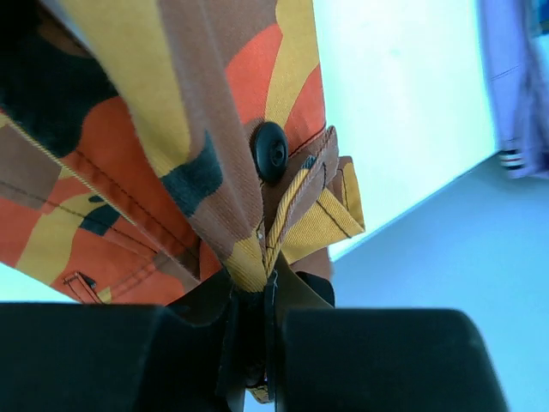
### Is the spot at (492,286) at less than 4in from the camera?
no

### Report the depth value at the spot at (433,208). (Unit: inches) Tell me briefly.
Relative to the camera, the spot at (433,208) sits at a depth of 12.0in.

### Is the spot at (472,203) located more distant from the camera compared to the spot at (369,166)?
yes

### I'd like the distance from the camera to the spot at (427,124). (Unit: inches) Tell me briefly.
The camera sees the spot at (427,124) at a depth of 9.7in.

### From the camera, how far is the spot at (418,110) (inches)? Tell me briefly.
From the lens, the spot at (418,110) is about 9.4in away.

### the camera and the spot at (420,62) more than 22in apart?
no

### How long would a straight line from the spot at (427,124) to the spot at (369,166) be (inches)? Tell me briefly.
The Euclidean distance from the spot at (427,124) to the spot at (369,166) measures 2.1in.

